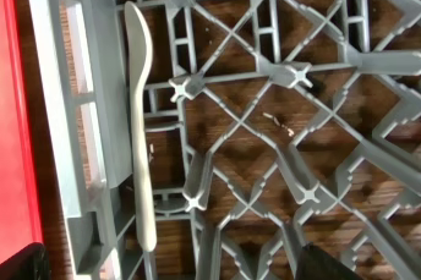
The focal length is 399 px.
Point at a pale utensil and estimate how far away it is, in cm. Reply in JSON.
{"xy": [140, 119], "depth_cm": 25.5}
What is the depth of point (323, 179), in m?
0.27
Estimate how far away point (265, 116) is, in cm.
26.7
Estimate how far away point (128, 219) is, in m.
0.26
